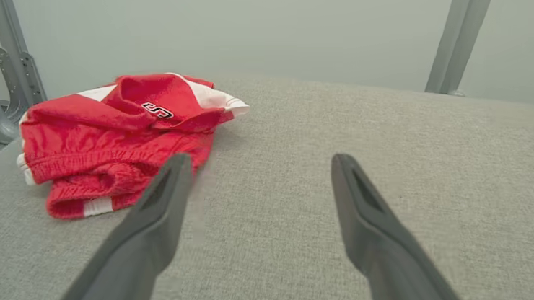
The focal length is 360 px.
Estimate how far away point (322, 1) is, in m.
0.656
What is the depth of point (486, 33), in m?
0.654
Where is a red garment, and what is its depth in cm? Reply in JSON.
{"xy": [104, 134], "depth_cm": 26.9}
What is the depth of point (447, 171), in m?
0.287
